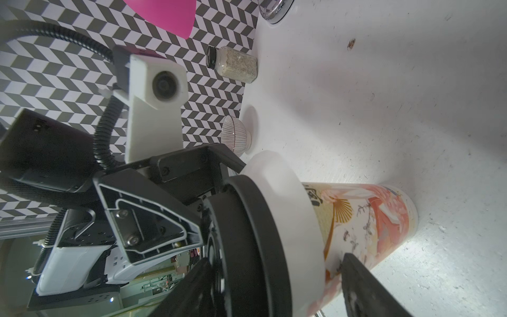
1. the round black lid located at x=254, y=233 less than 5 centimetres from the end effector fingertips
Yep.
